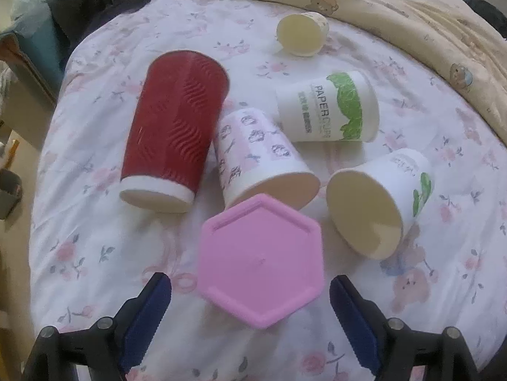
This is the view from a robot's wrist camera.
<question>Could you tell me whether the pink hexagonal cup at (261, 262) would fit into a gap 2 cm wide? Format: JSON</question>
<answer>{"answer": false}</answer>
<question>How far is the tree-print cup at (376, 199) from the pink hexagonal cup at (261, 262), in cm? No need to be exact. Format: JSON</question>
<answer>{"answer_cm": 9}</answer>
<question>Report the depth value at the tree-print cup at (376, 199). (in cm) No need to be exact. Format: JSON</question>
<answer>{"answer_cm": 12}</answer>
